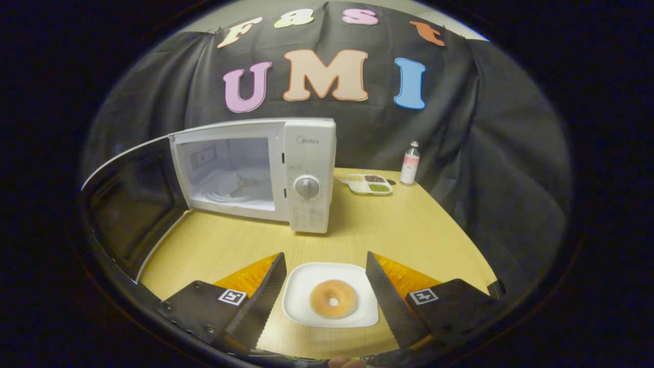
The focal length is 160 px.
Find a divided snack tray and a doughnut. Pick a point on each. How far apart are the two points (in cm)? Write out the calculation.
Divided snack tray: pixel (370, 184), depth ≈ 56.6 cm
Doughnut: pixel (333, 299), depth ≈ 19.3 cm
Difference across the image ≈ 25.4 cm
Depth difference = 56.6 - 19.3 = 37.3 cm
Distance = √(difference across the image² + depth difference²) = √(25.4² + 37.3²) = 45.1 cm
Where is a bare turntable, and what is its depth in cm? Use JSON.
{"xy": [230, 186], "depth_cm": 40.2}
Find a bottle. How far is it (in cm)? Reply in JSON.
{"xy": [410, 163], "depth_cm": 56.1}
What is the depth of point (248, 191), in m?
0.398
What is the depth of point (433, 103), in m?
0.523
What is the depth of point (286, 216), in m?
0.355
